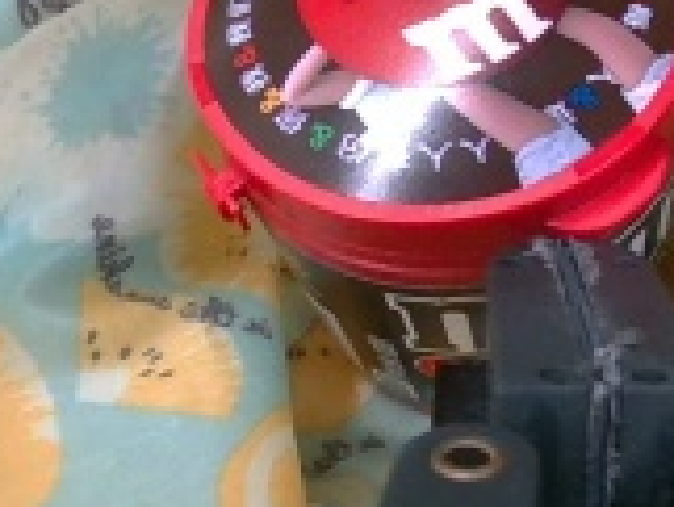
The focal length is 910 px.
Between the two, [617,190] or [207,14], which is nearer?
[617,190]

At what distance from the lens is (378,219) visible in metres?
0.104

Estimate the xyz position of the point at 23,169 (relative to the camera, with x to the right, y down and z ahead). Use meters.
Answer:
(-0.041, -0.011, 0.130)

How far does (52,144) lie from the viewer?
0.132 meters

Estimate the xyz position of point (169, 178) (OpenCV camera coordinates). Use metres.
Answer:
(-0.023, -0.011, 0.134)

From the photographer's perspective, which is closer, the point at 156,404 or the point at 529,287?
the point at 529,287

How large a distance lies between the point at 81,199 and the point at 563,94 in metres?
0.069

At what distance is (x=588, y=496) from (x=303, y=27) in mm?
71

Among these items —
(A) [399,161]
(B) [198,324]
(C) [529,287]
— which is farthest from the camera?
(B) [198,324]

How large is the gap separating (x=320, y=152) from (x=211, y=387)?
0.118 feet

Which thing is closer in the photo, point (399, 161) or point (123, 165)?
point (399, 161)

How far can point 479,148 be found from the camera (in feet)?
0.318

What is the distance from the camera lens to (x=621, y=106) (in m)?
0.100

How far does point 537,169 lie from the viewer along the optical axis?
91 mm

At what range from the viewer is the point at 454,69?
0.109 meters

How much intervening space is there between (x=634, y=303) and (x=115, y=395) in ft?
0.240

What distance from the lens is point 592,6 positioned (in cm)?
10.9

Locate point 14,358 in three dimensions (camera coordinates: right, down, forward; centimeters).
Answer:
(-4.2, 1.4, 12.8)

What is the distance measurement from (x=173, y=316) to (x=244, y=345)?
1.1 cm

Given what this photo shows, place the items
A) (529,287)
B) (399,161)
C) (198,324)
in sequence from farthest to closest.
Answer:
(198,324) > (399,161) > (529,287)

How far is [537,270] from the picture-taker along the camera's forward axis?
3.43 inches

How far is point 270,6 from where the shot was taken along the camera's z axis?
11.9 cm

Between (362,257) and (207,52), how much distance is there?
33 mm
